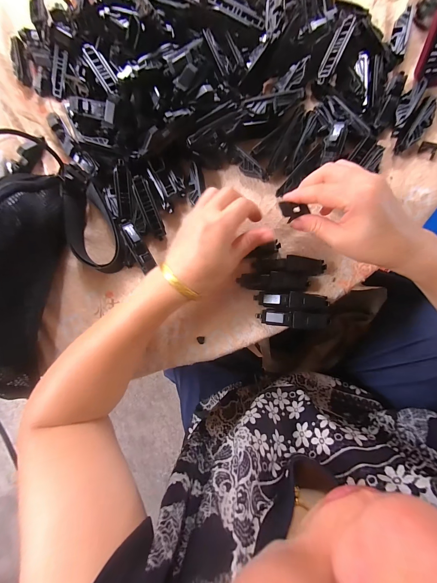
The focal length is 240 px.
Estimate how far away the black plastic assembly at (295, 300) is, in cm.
27.5
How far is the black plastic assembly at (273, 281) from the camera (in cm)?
27.9
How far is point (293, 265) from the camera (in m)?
0.270
